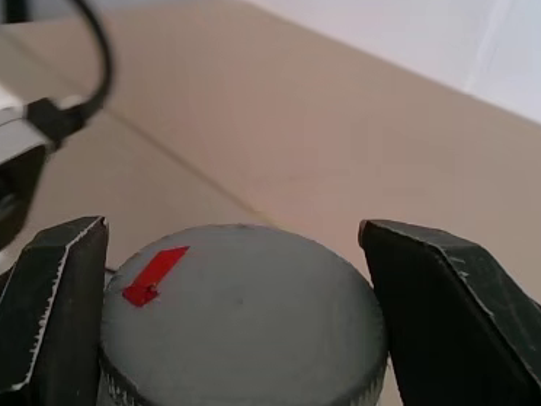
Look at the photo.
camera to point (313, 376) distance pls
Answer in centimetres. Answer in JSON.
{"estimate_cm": 8}

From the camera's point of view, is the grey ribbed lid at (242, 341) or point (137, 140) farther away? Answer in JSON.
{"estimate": "point (137, 140)"}

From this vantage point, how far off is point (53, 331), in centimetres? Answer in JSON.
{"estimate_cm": 6}

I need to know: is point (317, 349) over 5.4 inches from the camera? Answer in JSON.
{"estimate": false}

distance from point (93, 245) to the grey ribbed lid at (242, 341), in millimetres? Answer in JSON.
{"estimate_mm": 29}

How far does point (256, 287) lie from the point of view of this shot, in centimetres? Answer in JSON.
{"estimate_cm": 10}

